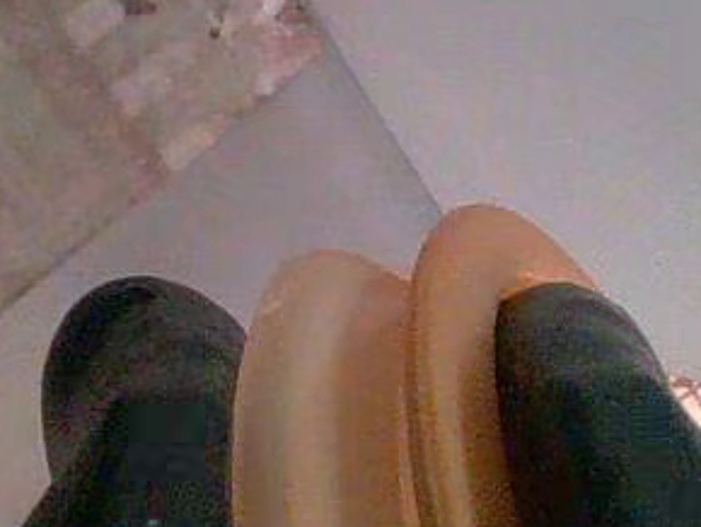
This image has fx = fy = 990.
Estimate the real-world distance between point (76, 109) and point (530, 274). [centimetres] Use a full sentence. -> The estimated distance from point (530, 274) to point (76, 109) is 60.3 cm.
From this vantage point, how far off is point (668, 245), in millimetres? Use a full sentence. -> Along the camera's viewing axis, point (668, 245) is 426 mm out.
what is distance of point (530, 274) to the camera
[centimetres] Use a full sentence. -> Measured from the camera, point (530, 274) is 9.8 cm away.
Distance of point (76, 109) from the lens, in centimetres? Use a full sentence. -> From the lens, point (76, 109) is about 65.6 cm away.
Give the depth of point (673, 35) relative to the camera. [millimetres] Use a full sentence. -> The estimated depth of point (673, 35) from the camera is 332 mm.
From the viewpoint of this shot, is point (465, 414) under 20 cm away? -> Yes.
